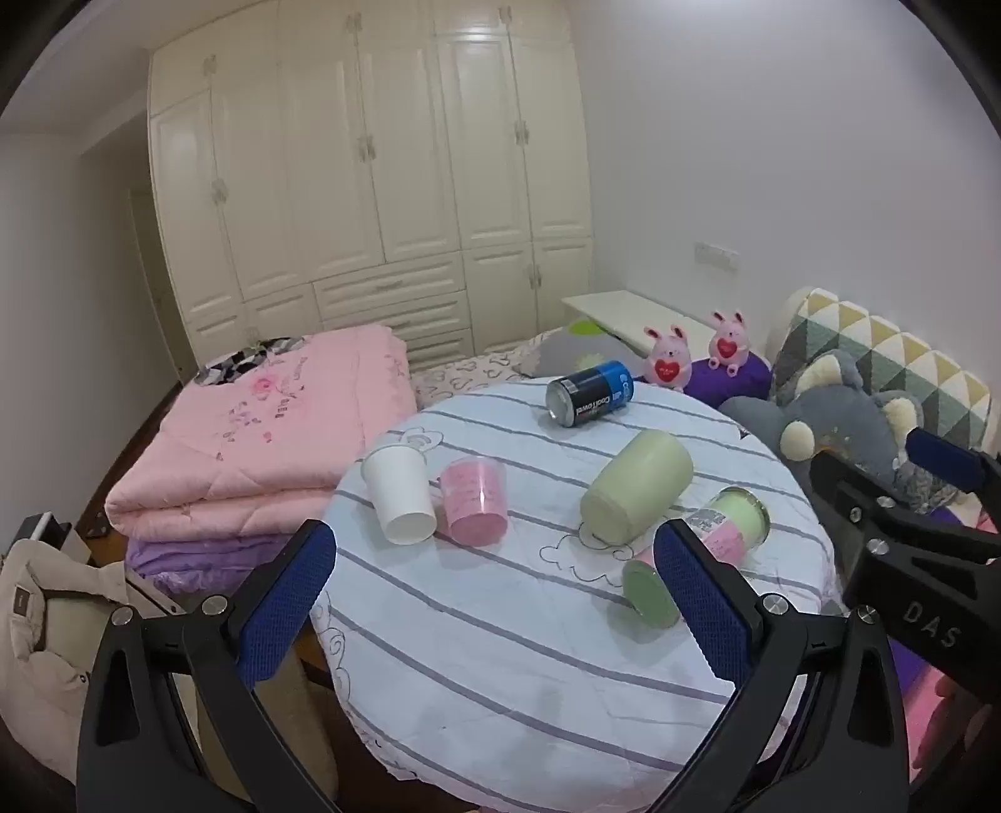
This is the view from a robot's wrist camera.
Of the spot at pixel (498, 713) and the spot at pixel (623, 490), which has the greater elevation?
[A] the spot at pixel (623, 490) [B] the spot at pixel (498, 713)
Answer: A
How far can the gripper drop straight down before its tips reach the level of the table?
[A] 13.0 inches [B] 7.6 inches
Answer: B
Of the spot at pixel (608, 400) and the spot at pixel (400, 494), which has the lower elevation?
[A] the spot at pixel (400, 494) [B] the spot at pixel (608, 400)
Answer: B
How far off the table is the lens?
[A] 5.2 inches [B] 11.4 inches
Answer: B
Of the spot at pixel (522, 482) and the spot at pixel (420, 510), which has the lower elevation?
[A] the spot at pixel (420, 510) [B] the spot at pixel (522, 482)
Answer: B
